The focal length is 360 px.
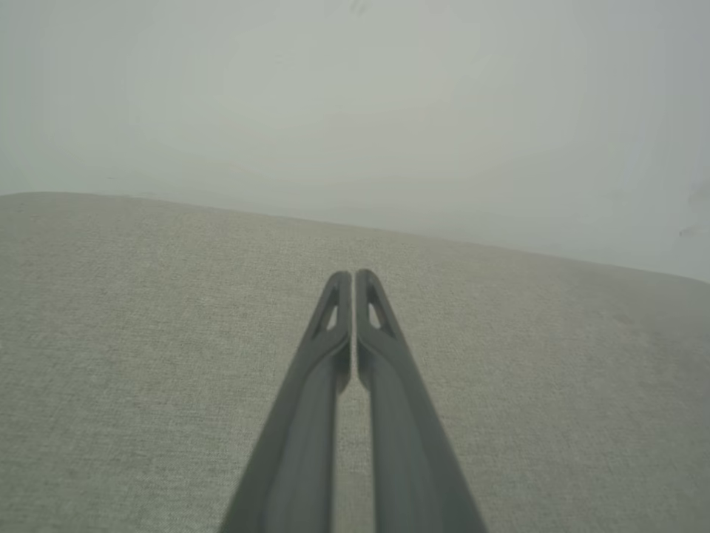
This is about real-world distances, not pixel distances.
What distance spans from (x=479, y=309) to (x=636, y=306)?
21.9 centimetres

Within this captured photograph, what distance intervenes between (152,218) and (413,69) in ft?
1.402

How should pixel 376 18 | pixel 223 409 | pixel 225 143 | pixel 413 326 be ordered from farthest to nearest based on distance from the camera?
pixel 225 143 > pixel 376 18 > pixel 413 326 > pixel 223 409

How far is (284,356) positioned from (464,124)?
20.01 inches

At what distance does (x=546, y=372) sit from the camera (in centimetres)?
28.2

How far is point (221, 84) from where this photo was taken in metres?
0.556

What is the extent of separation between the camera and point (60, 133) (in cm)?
59.5

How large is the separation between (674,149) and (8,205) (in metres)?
1.004

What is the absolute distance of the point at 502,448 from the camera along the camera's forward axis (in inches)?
8.76

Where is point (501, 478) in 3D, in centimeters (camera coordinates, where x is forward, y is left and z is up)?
(20.8, -8.5, -12.3)

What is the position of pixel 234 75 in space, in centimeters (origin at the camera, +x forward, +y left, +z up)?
(54.9, 18.5, 29.3)

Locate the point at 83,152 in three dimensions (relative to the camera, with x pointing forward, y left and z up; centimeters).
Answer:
(61.2, 45.9, 19.4)

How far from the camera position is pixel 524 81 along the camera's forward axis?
1.825 ft

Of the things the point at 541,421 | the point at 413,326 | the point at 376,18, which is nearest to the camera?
the point at 541,421

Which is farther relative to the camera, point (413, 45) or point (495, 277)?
point (413, 45)

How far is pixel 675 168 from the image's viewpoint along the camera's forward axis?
2.095 feet

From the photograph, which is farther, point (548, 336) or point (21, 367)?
point (548, 336)

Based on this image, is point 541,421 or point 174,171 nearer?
point 541,421

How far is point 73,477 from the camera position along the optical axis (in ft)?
0.573

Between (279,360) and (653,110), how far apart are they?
73.9cm

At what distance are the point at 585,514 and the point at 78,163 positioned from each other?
808 mm

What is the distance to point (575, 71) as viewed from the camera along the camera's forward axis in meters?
0.549

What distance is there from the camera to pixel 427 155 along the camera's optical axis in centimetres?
61.8
